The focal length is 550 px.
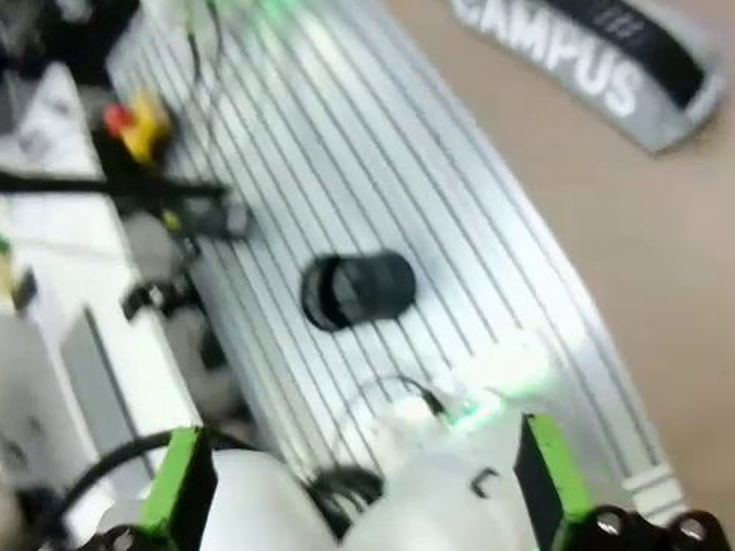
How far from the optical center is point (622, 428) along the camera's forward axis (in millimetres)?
458

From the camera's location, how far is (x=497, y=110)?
0.38 metres

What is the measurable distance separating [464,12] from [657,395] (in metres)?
0.29

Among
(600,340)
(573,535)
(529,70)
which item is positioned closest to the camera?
(573,535)

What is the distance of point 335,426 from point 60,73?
79.4cm

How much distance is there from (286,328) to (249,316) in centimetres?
7.0

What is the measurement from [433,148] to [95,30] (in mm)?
1916

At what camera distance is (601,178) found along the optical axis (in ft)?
1.11

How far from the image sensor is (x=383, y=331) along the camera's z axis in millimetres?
618

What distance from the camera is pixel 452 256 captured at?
1.850 ft

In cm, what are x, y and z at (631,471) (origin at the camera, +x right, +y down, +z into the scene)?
(25.0, 18.0, 45.2)

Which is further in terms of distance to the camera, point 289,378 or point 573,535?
point 289,378

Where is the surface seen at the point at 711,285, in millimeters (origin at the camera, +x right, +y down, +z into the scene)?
(218, 4, 301)

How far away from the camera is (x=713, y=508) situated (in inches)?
11.73

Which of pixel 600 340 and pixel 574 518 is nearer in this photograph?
pixel 574 518

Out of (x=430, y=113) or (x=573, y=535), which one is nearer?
(x=573, y=535)

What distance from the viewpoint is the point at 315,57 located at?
653 millimetres

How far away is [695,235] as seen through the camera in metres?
0.31

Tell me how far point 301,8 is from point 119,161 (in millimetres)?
408

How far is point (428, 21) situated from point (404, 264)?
26.6 centimetres

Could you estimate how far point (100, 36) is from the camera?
188.0 centimetres

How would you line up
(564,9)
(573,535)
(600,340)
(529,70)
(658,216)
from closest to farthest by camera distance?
(573,535) < (564,9) < (658,216) < (529,70) < (600,340)

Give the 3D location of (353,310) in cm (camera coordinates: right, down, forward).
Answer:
(-1.4, 3.5, 55.1)
